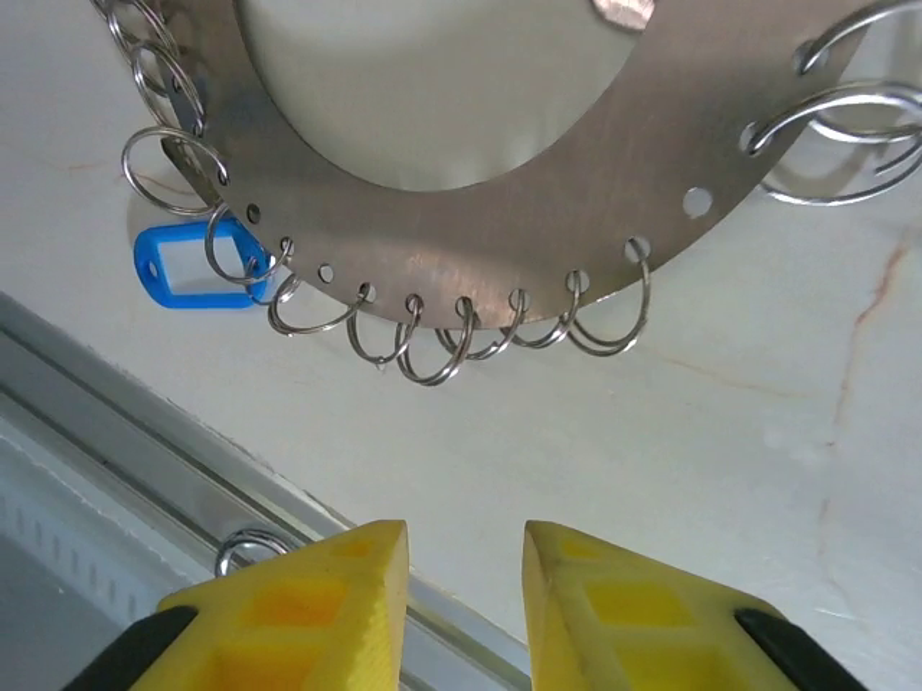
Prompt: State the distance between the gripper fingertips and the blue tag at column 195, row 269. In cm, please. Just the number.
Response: 10.5

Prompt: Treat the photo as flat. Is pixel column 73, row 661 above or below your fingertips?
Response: below

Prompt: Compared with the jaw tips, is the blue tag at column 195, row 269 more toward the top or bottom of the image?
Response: top

